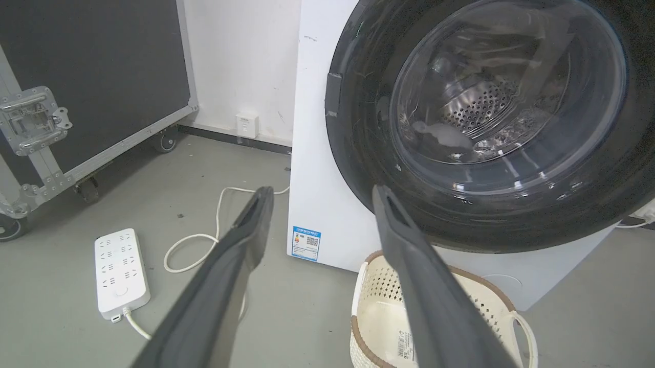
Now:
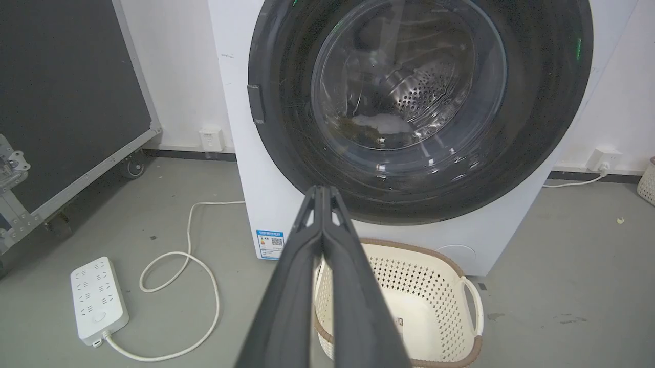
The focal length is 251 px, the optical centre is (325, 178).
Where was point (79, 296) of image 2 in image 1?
[101, 266]
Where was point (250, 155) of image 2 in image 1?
[309, 146]
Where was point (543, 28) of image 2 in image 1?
out of view
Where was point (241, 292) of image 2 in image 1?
[267, 287]
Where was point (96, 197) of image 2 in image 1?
[126, 165]
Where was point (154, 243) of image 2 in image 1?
[181, 222]
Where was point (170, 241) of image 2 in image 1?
[198, 222]
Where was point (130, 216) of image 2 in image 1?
[159, 190]
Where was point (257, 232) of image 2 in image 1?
[293, 228]
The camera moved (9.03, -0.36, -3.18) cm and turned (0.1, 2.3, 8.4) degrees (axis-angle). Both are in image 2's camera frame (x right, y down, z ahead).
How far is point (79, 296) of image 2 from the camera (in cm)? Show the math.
Match in image 1: (101, 266)
Lens distortion: too large to triangulate
Depth ≈ 59.4 cm
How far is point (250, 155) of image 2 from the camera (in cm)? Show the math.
Match in image 1: (309, 146)
Lens distortion: small
Corrected for the turn = (309, 146) rotated by (-0.1, -2.3, -8.4) degrees = (294, 150)
Parallax in x = 294 - 250 = 44 px
Pixels from centre = 294 - 325 = -31 px
Depth = (focal length * move right - pixels from centre * move ahead) / parallax = (251 * 9.03 - (-31) * (-3.18)) / 44 = (2266.53 - 98.58) / 44 = 2167.95 / 44 = 49.3 cm
